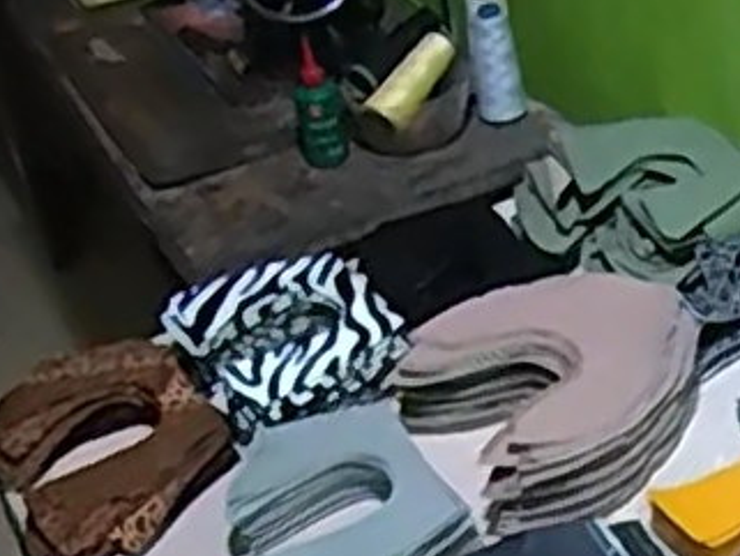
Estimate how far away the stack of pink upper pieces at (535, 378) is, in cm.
87.6
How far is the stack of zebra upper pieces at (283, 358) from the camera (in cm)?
94.7
